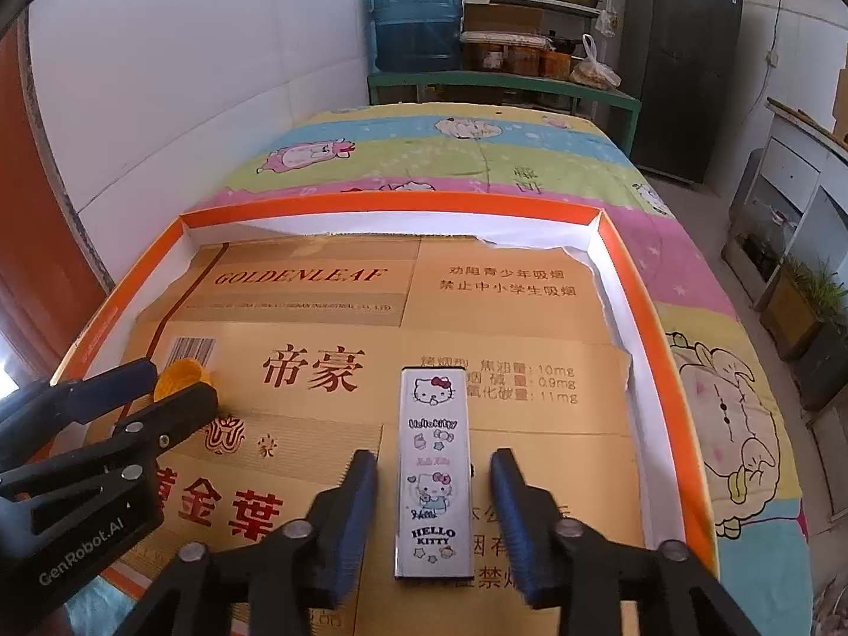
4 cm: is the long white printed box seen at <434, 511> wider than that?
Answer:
no
